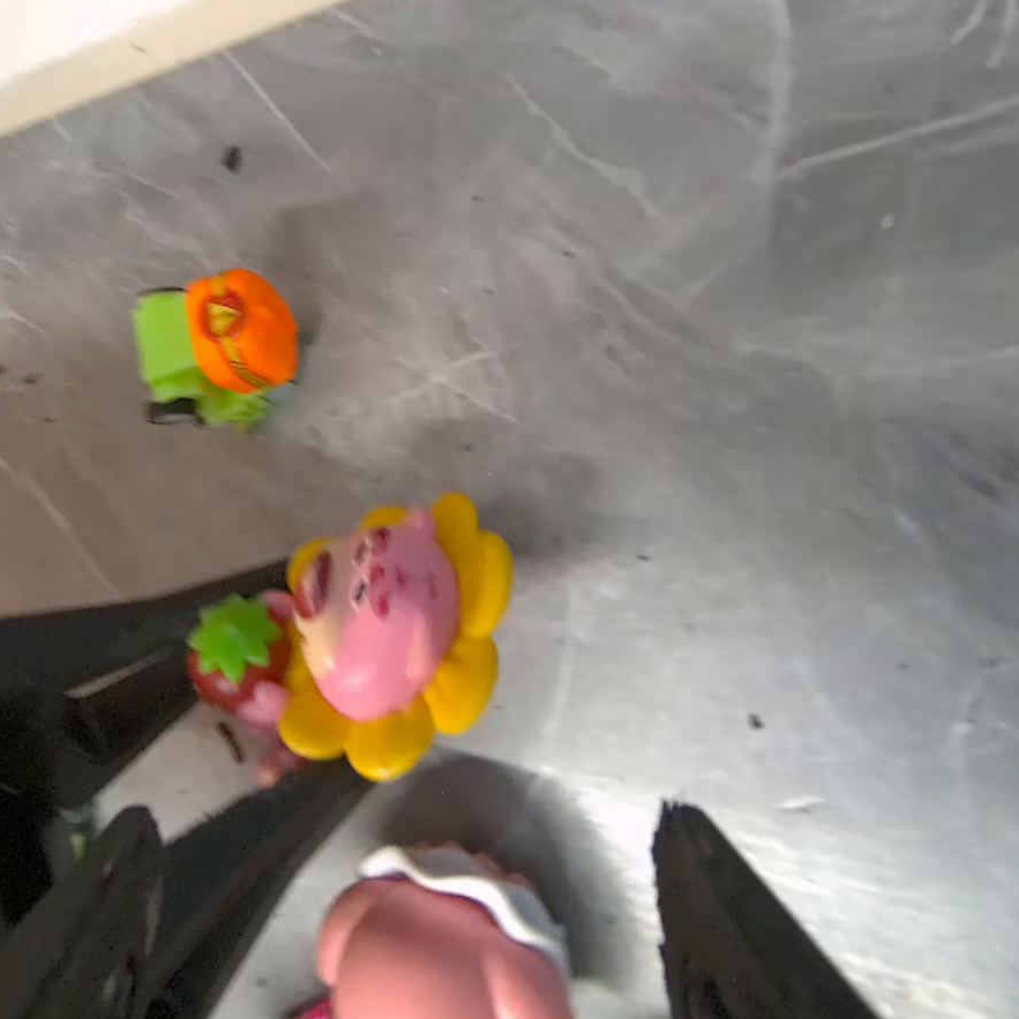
Q: Measure the width of the sunflower figurine at pixel 398,590 from the image. [cm]
A: 3.8 cm
Q: How far back from the lens is the sunflower figurine at pixel 398,590 in cm?
A: 14.3 cm
